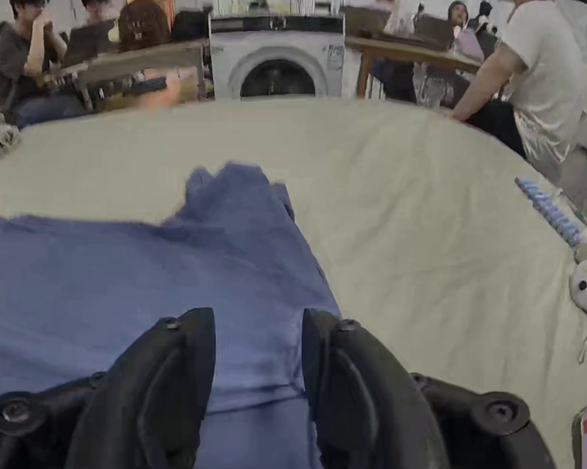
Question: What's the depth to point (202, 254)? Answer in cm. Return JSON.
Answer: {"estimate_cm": 27.2}

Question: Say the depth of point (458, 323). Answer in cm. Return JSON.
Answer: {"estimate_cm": 24.1}

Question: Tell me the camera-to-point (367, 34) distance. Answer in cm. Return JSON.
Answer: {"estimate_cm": 97.6}

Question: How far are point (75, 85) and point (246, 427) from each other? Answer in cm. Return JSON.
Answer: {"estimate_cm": 182.4}

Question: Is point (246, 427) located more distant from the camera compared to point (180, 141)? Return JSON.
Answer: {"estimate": false}

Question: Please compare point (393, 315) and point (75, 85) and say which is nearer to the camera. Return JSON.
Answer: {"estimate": "point (393, 315)"}

